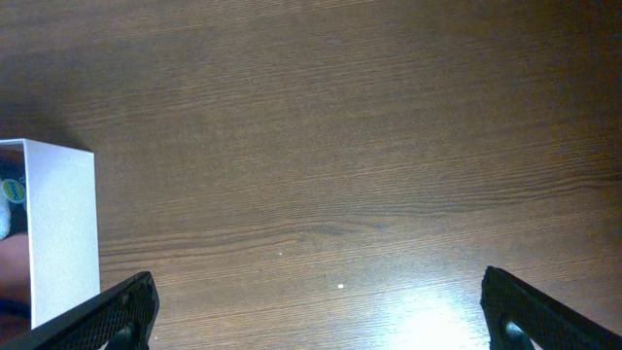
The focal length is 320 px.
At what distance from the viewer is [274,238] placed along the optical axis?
0.367m

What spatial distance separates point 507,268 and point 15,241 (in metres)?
0.577

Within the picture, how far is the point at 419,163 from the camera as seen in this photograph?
37.6 cm

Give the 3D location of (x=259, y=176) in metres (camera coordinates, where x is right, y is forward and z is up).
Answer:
(-0.058, 0.372, -0.003)

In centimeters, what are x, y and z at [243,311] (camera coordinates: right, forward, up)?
(-7.4, 36.1, -15.8)

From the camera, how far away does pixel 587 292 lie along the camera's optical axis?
0.369 metres

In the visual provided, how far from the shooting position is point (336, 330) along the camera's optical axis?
1.187 feet

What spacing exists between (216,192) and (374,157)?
192 millimetres

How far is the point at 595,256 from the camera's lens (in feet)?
1.220

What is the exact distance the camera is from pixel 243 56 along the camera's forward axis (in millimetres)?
382

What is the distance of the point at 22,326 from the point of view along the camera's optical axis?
1.162ft

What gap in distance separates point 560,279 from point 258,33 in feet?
1.530

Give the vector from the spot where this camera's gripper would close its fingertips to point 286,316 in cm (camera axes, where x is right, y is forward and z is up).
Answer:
(-2.5, 26.7, -12.9)

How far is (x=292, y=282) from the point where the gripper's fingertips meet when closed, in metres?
0.285

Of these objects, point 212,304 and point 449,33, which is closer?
point 212,304

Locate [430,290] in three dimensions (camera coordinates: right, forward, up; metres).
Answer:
(0.142, 0.366, -0.135)

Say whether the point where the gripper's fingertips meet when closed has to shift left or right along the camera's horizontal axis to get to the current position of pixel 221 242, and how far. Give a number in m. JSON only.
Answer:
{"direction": "left", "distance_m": 0.101}

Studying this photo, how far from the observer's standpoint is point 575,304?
368 millimetres

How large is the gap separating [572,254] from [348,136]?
30.2 centimetres

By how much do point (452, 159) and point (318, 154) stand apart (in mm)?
161

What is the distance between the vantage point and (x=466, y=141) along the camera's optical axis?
0.378 meters

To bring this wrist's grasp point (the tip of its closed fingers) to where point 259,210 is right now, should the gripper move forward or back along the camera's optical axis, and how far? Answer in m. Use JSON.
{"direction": "forward", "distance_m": 0.275}

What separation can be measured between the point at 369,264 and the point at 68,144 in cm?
38.3
